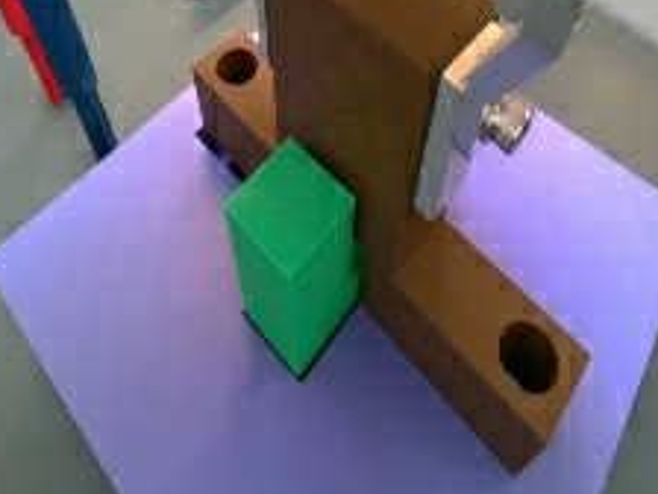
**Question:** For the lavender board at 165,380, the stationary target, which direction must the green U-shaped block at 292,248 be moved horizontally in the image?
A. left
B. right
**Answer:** A

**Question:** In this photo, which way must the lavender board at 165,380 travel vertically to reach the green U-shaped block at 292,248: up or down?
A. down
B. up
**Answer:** B

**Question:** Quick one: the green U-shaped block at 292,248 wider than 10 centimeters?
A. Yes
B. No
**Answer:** B

